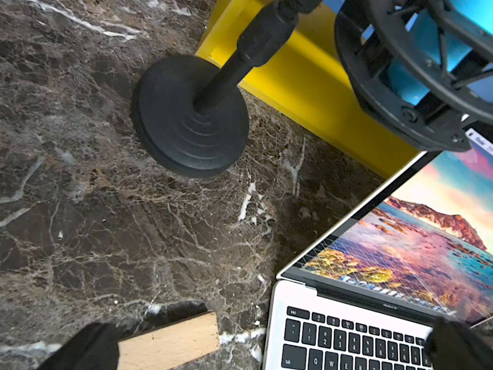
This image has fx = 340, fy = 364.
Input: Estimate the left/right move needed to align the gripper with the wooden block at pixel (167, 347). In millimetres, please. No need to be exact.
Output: The sideways correction needed to align the end effector with the wooden block at pixel (167, 347) is 72 millimetres to the left.
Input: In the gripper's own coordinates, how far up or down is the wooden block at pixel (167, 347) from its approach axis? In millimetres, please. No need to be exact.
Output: The vertical component of the wooden block at pixel (167, 347)'s offset from the gripper axis, in the wrist image, is 129 millimetres down.
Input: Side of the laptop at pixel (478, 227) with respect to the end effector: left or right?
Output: Aligning the TCP with the laptop at pixel (478, 227) requires a shift to the right.
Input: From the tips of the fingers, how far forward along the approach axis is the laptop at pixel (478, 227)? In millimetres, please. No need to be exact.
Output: The axial distance from the jaws to the laptop at pixel (478, 227) is 152 millimetres.
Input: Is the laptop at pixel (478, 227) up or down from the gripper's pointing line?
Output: In the end effector's frame, pointing straight at the laptop at pixel (478, 227) requires the gripper to move down.
